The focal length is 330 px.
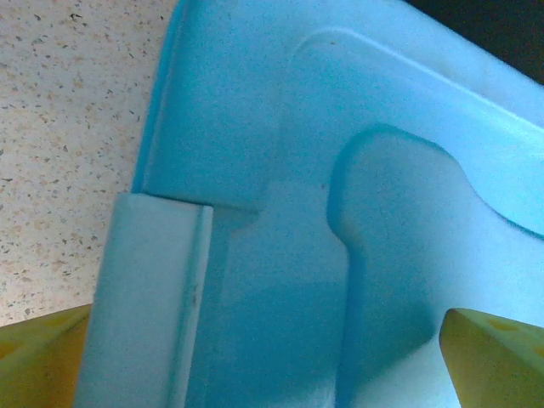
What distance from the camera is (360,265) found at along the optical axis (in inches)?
3.82

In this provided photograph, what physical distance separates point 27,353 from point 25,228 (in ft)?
0.544

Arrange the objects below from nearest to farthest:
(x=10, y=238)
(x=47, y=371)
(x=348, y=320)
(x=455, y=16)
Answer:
(x=47, y=371) → (x=348, y=320) → (x=10, y=238) → (x=455, y=16)

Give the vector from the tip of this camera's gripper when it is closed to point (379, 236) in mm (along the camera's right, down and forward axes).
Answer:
(31, -24, 7)

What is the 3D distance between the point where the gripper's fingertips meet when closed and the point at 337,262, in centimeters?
2.5

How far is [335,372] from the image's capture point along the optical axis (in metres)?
0.090

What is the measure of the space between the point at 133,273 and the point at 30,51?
218 mm

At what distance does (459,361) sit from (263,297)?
0.053 m

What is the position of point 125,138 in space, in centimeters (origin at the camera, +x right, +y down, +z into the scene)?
(-10.0, -4.5, 22.5)

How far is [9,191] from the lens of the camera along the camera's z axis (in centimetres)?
19.4

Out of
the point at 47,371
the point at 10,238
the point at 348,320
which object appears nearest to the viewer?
the point at 47,371

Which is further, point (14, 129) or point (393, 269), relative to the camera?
point (14, 129)

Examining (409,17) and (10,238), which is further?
(10,238)

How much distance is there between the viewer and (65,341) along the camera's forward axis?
7.4 centimetres

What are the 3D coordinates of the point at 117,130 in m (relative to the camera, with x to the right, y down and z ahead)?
(-0.105, -0.050, 0.223)

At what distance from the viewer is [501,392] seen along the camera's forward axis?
0.228 feet

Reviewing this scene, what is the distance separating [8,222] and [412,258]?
0.218 meters

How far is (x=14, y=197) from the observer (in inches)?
7.67

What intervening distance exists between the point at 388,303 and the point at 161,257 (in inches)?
2.68

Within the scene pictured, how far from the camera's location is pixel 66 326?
0.076 m

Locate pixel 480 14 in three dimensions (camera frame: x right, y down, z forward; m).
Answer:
(0.218, -0.198, 0.342)

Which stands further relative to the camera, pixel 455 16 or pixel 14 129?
pixel 455 16

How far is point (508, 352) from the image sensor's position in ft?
0.221

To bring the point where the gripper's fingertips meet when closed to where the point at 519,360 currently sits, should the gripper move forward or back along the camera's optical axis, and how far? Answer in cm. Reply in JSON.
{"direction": "back", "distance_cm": 2.9}

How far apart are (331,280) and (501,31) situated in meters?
0.419

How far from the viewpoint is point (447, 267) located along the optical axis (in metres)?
0.109

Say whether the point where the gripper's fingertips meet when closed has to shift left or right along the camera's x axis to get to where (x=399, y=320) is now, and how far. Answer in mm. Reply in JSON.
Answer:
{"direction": "right", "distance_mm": 37}
